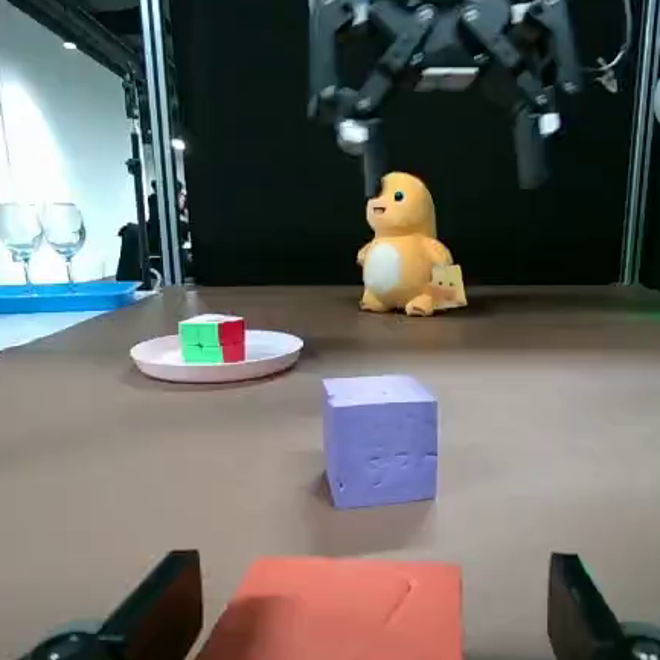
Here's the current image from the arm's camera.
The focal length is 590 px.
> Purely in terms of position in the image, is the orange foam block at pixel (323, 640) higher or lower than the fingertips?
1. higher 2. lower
2
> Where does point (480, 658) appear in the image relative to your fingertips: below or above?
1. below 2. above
1
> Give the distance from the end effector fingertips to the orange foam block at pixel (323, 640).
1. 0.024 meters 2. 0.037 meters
1
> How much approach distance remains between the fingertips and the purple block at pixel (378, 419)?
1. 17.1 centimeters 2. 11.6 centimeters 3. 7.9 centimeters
1
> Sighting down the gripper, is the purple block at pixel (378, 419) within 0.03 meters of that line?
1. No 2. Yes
2
